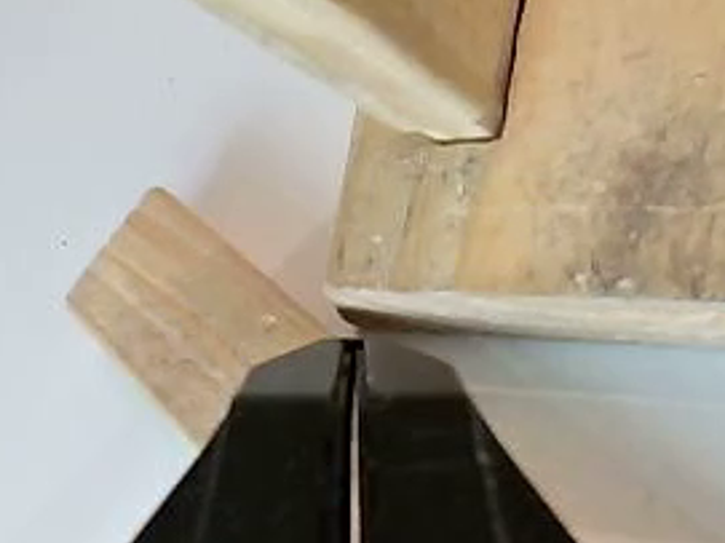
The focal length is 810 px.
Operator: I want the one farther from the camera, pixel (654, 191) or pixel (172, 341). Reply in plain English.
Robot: Probably pixel (172, 341).
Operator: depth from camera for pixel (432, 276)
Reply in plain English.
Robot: It's about 126 mm away.
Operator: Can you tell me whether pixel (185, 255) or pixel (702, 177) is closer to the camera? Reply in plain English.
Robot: Pixel (702, 177) is nearer the lens.
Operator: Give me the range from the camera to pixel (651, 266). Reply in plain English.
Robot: 110 mm, roughly.
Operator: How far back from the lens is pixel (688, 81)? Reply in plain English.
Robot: Pixel (688, 81) sits about 116 mm away.
